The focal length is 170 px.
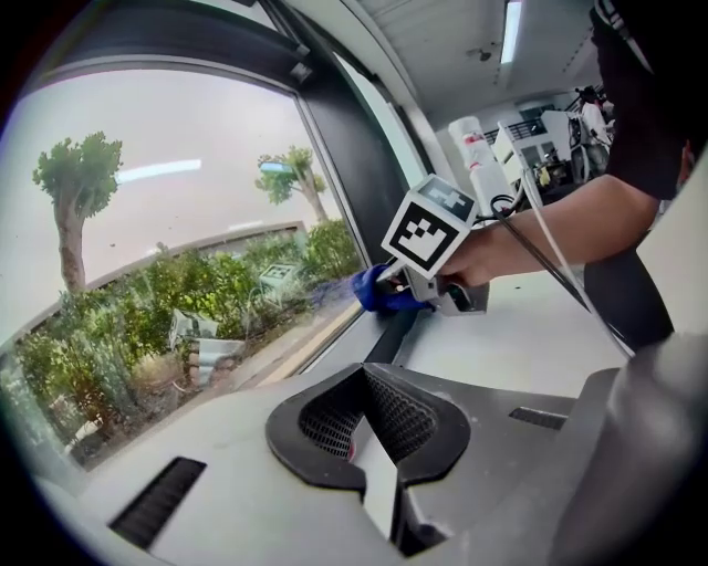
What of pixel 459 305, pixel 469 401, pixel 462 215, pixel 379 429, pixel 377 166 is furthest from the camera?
pixel 377 166

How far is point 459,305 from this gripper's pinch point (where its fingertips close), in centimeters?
15.5

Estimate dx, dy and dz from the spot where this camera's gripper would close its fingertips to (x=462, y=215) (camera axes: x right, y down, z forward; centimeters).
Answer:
(8.8, -11.3, 2.3)

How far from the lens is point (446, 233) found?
0.14 meters

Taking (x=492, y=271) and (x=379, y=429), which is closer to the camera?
(x=379, y=429)

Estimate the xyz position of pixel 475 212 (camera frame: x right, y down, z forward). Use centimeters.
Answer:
(11.7, -6.7, 14.1)

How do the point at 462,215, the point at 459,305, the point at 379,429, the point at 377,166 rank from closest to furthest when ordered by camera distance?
1. the point at 379,429
2. the point at 462,215
3. the point at 459,305
4. the point at 377,166

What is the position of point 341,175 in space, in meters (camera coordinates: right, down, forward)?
(-0.035, -0.219, 0.316)

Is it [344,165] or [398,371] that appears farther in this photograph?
[344,165]

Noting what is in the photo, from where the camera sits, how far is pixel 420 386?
0.07 metres

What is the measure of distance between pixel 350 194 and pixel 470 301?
0.29 meters

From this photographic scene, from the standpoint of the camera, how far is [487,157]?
1.08m

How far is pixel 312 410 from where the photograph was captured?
0.201 feet

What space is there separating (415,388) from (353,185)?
0.35m

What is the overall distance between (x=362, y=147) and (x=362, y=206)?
12.8cm

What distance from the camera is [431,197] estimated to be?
0.453 feet

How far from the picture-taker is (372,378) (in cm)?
9.0

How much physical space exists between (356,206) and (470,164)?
1.64 m

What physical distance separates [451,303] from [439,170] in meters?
2.98

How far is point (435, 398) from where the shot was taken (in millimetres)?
62

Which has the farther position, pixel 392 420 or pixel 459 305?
pixel 459 305

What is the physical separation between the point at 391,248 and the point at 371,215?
183 mm

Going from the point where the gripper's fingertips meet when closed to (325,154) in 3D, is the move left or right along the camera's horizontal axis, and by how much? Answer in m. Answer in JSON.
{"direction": "left", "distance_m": 0.077}

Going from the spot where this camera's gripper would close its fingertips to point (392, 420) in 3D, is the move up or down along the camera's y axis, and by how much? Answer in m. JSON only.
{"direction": "down", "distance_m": 0.022}

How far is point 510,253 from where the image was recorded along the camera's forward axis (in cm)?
14.3

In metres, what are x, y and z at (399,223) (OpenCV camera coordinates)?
(0.041, -0.054, 0.156)

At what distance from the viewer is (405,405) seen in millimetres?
66
